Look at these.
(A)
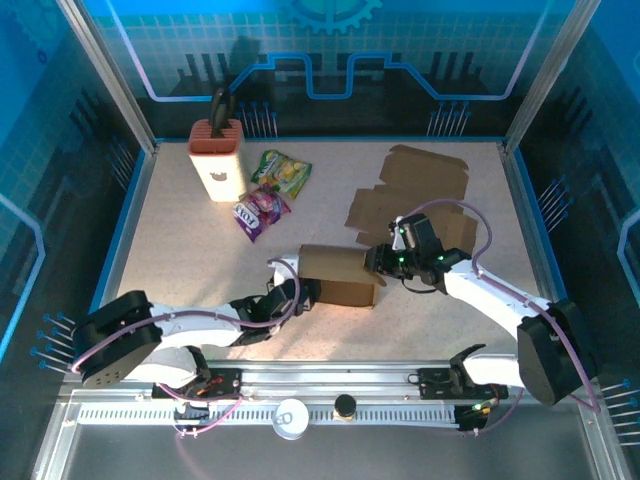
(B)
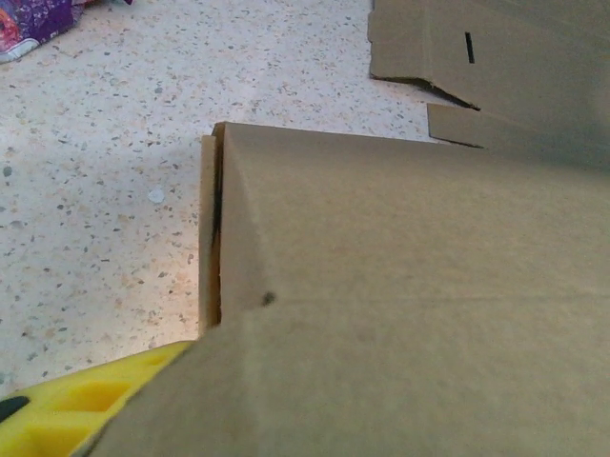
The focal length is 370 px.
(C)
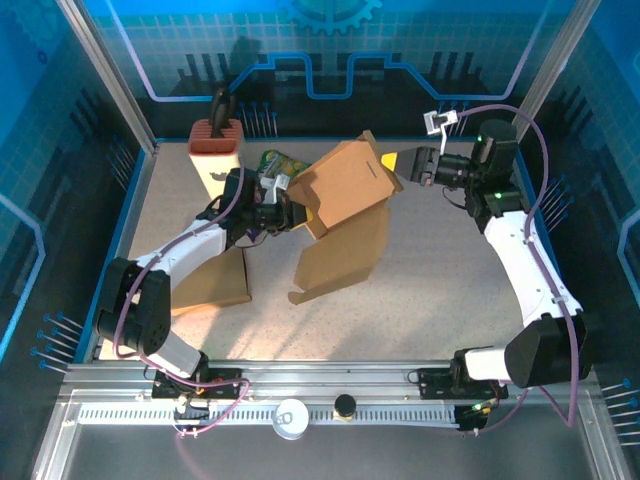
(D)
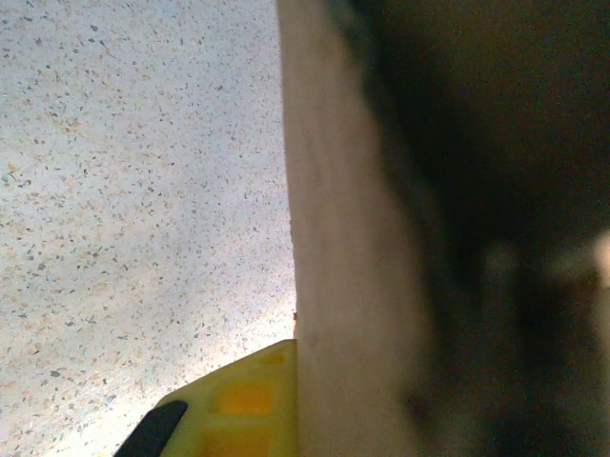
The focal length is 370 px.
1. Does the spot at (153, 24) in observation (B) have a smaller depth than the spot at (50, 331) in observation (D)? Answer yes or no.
no
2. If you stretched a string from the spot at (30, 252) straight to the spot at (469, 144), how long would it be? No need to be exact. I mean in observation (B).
10 in
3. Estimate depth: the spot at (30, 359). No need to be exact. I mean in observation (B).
5 in
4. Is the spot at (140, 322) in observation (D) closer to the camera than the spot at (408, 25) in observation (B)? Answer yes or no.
yes
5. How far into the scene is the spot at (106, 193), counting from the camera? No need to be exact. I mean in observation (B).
7 in
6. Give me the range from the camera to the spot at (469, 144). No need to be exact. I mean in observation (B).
10 in
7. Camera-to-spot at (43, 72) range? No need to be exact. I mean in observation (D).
8 in
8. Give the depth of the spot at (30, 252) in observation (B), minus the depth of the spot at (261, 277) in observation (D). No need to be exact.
-8 in
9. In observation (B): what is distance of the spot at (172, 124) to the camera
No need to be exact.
8 in
